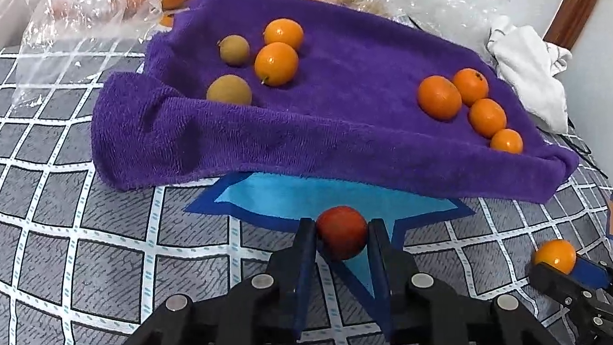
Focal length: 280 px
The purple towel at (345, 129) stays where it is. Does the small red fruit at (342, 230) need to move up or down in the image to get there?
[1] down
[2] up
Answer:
[2] up
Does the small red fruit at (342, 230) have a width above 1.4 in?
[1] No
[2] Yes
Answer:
[1] No
